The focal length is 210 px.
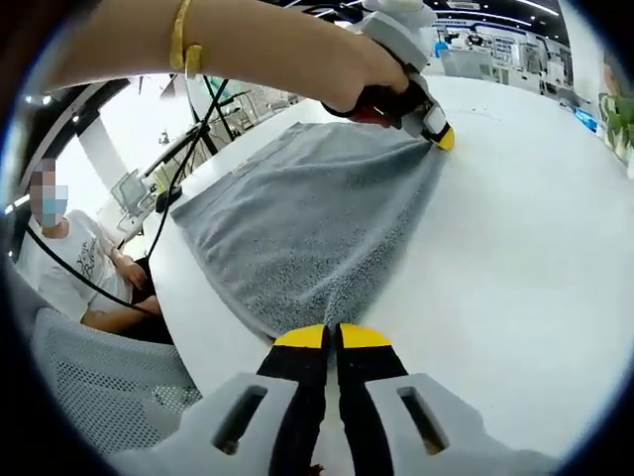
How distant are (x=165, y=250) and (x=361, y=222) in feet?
1.076

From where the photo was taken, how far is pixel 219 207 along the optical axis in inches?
11.05

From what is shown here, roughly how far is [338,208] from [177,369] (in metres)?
0.236

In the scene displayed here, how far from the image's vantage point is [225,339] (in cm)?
14.6

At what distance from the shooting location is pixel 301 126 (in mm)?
453

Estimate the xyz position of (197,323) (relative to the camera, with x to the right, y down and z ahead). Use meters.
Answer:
(-0.129, 0.093, 0.164)

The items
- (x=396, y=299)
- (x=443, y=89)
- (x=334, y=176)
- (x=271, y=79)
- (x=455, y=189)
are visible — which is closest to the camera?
(x=271, y=79)

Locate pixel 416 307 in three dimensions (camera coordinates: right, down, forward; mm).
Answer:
(60, 51, 123)

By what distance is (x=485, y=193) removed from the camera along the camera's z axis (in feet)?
0.537

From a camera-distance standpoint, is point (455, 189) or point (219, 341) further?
point (455, 189)

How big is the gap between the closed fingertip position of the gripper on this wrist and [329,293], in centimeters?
1.9

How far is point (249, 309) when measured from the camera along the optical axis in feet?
0.505

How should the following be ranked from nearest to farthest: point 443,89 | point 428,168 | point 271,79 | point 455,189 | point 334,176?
point 271,79
point 455,189
point 428,168
point 334,176
point 443,89

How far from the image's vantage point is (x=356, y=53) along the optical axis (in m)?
0.098

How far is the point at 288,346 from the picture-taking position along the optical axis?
0.274ft

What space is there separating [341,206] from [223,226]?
147mm

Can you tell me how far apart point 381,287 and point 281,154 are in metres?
0.306

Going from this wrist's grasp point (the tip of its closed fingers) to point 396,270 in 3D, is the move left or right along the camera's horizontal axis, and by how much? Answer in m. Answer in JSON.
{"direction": "right", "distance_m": 0.041}

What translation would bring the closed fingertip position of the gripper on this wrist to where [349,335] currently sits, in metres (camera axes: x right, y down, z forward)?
(0.000, -0.004, -0.035)

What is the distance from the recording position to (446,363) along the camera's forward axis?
0.300ft

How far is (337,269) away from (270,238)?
0.082 m

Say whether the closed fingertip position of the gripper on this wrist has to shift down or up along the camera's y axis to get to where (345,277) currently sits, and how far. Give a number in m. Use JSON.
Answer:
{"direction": "up", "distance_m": 0.024}

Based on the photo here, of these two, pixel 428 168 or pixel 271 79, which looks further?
pixel 428 168

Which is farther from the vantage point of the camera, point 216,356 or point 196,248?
point 196,248

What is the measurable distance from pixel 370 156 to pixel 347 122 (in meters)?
0.201

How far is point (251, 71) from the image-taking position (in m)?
0.089

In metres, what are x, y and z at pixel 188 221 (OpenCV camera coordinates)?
(-0.236, -0.016, 0.301)
